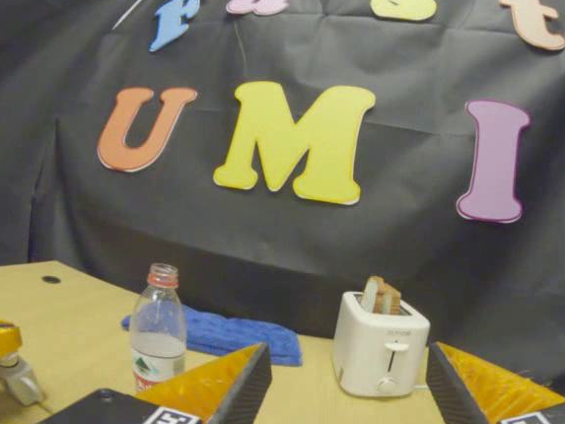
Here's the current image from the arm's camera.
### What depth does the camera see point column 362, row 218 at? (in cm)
66.0 centimetres

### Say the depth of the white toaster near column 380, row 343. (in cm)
42.3 centimetres

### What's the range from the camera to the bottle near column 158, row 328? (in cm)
28.2 centimetres

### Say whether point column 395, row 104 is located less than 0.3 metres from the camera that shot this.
no

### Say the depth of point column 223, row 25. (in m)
0.872 metres

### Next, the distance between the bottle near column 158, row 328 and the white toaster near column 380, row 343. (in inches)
12.6 inches

